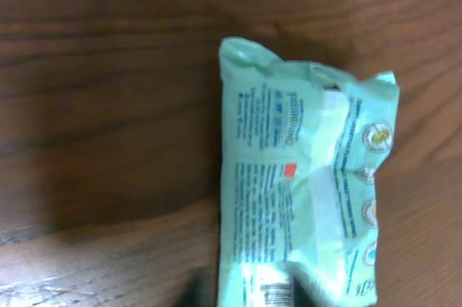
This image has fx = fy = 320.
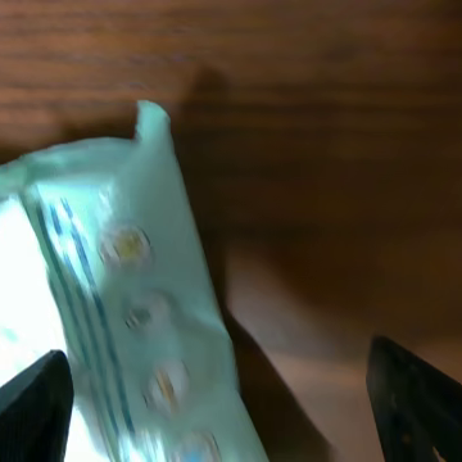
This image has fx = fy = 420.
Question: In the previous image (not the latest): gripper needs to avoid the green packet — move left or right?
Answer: left

